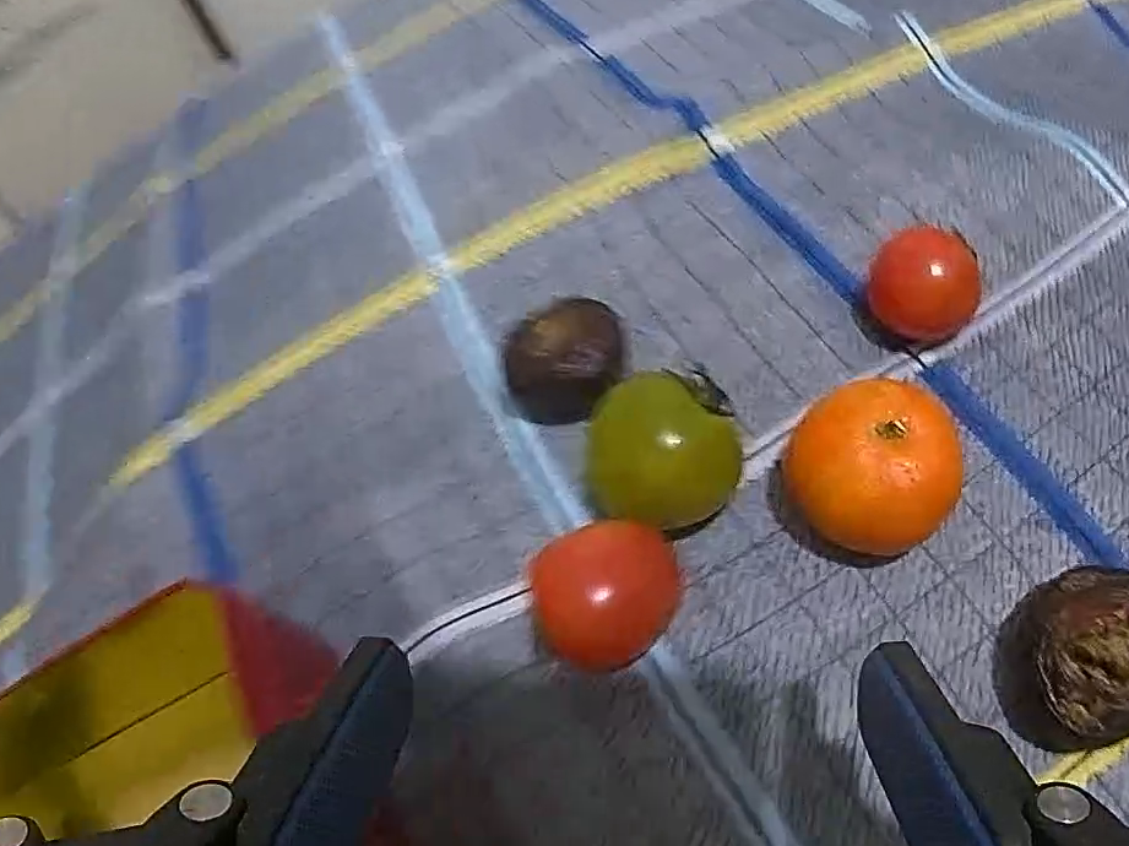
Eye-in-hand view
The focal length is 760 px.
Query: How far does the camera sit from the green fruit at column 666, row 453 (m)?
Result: 0.165 metres
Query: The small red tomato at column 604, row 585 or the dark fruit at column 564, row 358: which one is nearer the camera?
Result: the small red tomato
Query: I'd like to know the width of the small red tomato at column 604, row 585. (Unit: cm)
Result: 3.3 centimetres
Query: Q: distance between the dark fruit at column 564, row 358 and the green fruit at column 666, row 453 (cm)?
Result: 4.6 centimetres
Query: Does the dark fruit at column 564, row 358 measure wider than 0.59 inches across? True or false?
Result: true
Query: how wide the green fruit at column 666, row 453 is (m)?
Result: 0.035 metres
